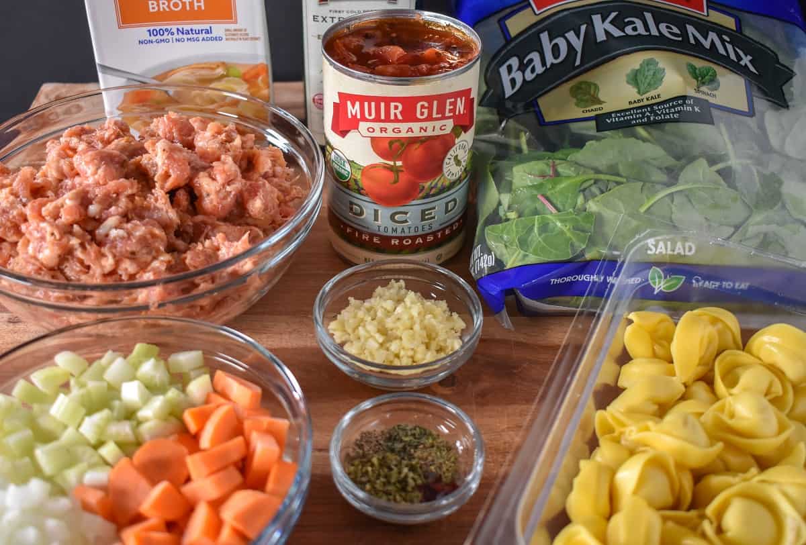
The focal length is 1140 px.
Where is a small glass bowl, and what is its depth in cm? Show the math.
Location: (414, 282)
Endpoints: (314, 319), (481, 322)
Size in pixels = √((481 - 314)² + (322 - 319)²) = 167 px
Physical size ≈ 8.6 cm
Distance from the camera = focal length · physical size / size in pixels = 1140 · 8.6 / 167 = 58.7 cm
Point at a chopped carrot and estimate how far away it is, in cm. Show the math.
Location: (126, 491)
Endpoints: (124, 525), (128, 458)
Size in pixels = √((128 - 124)² + (525 - 458)²) = 67 px
Physical size ≈ 2.7 cm
Distance from the camera = focal length · physical size / size in pixels = 1140 · 2.7 / 67 = 45.9 cm
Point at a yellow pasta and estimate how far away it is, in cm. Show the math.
Location: (678, 439)
Endpoints: (628, 429), (721, 450)
Size in pixels = √((721 - 628)² + (450 - 429)²) = 95 px
Physical size ≈ 4.0 cm
Distance from the camera = focal length · physical size / size in pixels = 1140 · 4.0 / 95 = 48.0 cm
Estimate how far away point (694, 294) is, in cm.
56.8
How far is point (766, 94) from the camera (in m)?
0.644
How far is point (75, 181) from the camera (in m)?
0.550
